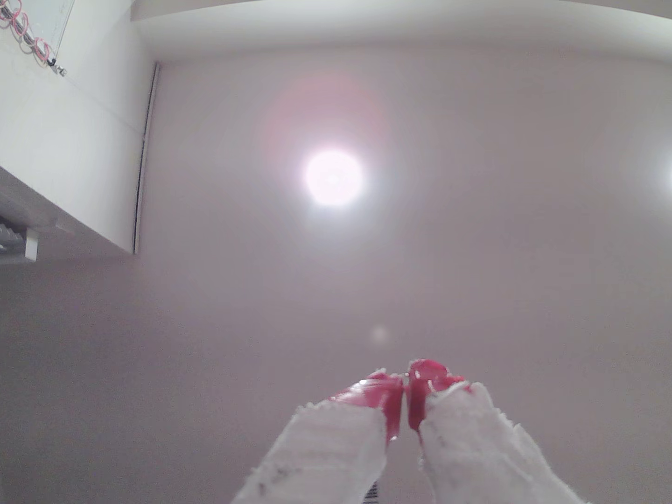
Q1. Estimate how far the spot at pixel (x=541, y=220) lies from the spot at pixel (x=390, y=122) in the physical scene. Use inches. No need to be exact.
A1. 18 inches

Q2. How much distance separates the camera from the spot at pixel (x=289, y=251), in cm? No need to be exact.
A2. 137 centimetres

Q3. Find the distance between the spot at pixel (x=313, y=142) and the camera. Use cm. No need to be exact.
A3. 142 centimetres

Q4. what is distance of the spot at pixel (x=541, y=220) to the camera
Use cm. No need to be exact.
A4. 133 centimetres

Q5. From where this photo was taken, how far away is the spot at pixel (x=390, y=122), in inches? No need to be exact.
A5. 56 inches

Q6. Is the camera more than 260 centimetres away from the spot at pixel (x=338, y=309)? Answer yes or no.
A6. no

